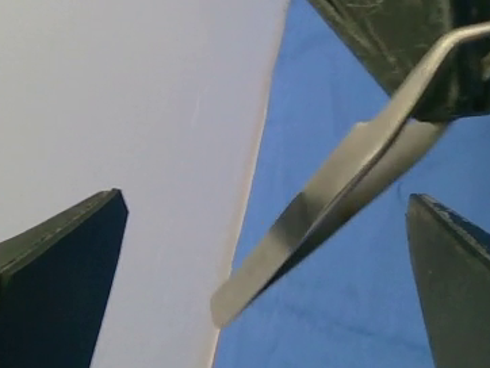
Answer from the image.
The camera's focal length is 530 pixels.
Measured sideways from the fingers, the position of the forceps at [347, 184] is 1.8 cm to the right.
